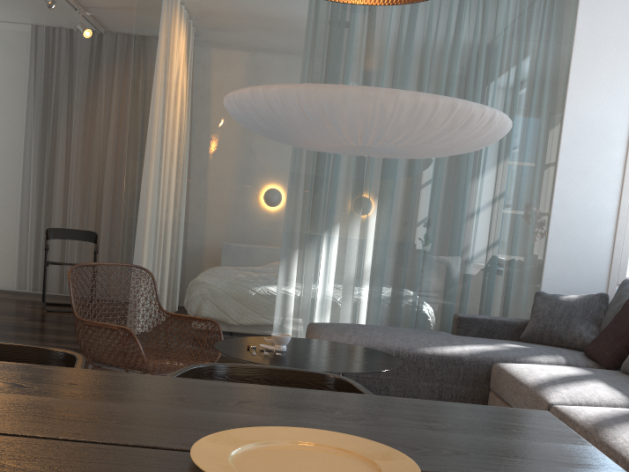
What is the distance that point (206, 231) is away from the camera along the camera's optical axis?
5.28 metres

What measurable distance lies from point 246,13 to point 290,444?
4.37 m

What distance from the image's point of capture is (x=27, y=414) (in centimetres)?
133

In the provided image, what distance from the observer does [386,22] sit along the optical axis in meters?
5.28

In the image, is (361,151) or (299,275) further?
(299,275)

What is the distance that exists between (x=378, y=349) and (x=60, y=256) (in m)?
5.03

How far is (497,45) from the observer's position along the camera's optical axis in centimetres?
529

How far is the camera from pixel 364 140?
374cm

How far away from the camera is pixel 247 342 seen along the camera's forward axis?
361 cm

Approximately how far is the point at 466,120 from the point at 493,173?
1814mm

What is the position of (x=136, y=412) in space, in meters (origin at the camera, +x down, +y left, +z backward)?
(0.33, 0.33, -1.41)

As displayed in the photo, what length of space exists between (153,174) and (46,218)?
134 inches

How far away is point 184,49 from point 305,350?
257 cm

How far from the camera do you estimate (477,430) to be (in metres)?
1.52

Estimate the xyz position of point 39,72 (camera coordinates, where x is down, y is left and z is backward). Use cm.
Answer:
(-166, 282, -815)

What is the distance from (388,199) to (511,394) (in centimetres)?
193

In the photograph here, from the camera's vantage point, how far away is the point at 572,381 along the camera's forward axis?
3589mm

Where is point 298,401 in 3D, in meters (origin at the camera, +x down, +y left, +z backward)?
(0.35, 0.03, -1.63)

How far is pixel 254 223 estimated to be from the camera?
5.28 m

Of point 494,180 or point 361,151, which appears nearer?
point 361,151
